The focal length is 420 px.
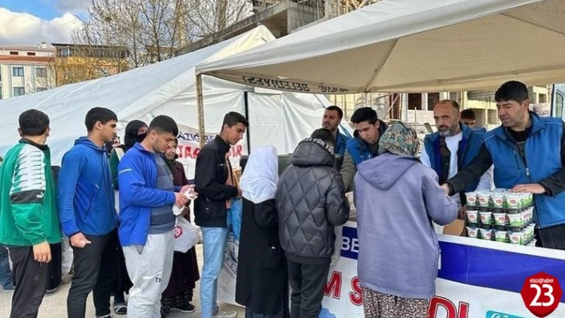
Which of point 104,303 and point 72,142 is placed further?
point 72,142

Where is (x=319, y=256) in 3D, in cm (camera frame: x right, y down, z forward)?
(24, 63, 267)

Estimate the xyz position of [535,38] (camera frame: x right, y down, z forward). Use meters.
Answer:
(2.33, -1.11, 3.84)

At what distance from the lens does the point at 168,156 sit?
376cm

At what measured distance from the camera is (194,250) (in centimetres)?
402

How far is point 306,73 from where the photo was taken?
4.50m

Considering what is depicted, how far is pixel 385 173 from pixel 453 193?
75 cm

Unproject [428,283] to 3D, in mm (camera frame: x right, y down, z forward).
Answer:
(759, 644, 2162)

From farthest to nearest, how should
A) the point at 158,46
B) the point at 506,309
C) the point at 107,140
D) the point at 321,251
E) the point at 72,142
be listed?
1. the point at 158,46
2. the point at 72,142
3. the point at 107,140
4. the point at 321,251
5. the point at 506,309

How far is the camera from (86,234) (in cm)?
304

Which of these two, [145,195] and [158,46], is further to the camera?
[158,46]

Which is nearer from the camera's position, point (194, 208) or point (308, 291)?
point (308, 291)

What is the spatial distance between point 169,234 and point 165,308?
117 cm

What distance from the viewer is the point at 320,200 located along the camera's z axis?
103 inches

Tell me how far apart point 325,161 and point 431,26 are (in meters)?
0.99

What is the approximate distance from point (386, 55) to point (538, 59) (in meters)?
1.66

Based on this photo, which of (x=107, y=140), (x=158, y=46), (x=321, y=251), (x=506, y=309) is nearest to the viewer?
(x=506, y=309)

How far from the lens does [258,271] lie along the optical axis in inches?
119

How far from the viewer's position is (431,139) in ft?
10.8

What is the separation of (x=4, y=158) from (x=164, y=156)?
1202 millimetres

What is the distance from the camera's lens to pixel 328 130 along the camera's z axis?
418cm

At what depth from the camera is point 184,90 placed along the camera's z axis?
693 centimetres

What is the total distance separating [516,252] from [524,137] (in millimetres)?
705
